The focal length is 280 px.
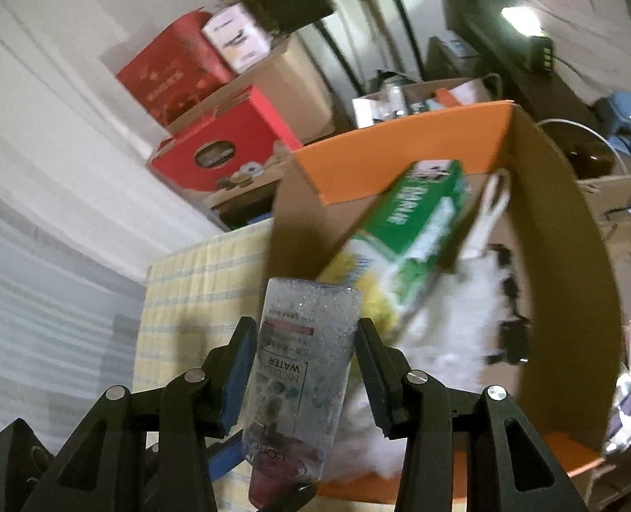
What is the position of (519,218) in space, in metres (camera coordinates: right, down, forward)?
(0.207, -0.037, 0.221)

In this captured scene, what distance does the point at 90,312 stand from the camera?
1.482 feet

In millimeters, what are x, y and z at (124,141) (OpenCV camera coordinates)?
(-484, -294, 538)

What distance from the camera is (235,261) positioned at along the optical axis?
0.373m

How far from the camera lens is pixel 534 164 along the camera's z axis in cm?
18.4

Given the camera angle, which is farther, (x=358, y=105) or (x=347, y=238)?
(x=358, y=105)

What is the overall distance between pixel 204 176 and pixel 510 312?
2.271ft

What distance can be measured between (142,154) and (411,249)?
28.00 inches

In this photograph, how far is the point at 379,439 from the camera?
136 millimetres

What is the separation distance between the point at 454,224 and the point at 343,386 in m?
0.185

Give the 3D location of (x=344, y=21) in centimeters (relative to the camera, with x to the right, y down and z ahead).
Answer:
(10.3, -76.0, 65.3)

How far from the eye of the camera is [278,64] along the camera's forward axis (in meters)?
0.486

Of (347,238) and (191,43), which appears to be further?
(191,43)

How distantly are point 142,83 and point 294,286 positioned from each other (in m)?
0.665

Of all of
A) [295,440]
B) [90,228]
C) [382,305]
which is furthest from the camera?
[90,228]

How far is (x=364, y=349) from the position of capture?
3.95 inches

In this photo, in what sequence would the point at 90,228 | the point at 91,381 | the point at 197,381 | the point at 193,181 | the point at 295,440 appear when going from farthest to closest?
1. the point at 193,181
2. the point at 91,381
3. the point at 90,228
4. the point at 295,440
5. the point at 197,381

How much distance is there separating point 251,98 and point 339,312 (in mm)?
521

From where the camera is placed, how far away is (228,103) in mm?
512

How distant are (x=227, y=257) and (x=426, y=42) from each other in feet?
3.103

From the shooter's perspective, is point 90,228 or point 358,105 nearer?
point 90,228

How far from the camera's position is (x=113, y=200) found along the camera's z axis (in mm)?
438

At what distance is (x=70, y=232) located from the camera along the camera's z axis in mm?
333
